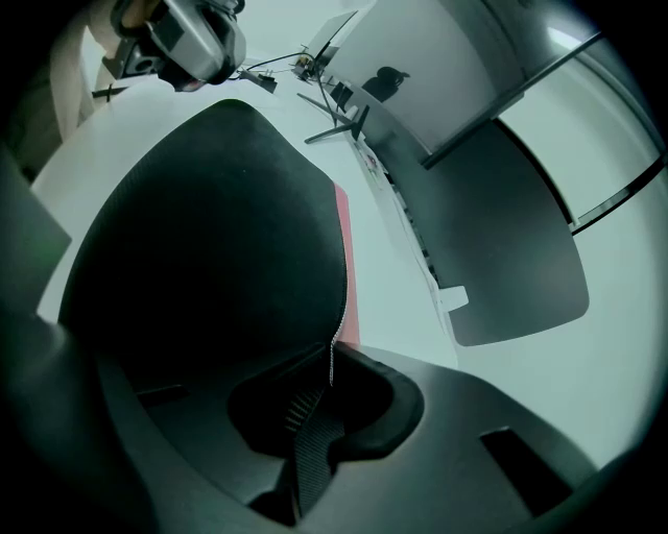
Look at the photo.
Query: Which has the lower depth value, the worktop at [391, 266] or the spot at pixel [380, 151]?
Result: the worktop at [391, 266]
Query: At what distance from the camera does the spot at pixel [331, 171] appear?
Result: about 22.5 centimetres
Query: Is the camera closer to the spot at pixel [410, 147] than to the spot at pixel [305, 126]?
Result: yes
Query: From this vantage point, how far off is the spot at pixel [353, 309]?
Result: about 14.8 centimetres
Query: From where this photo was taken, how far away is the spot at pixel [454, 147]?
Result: about 10.9 centimetres
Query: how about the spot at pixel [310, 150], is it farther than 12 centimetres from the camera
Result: yes
